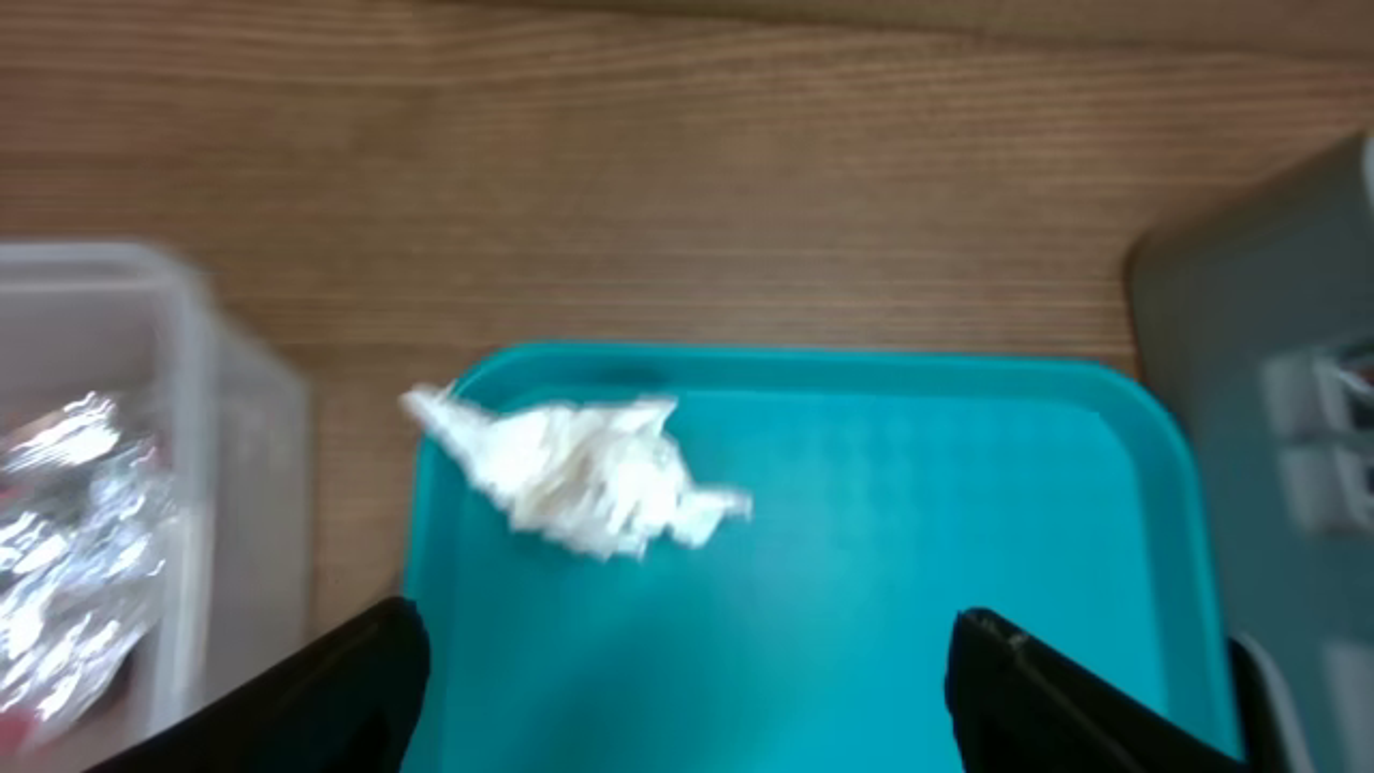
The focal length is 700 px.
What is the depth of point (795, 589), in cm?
26.6
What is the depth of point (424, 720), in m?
0.242
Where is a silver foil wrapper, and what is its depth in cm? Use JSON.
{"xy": [76, 561], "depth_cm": 24.5}
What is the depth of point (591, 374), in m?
0.275
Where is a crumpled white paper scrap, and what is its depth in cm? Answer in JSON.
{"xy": [582, 473], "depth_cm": 23.5}
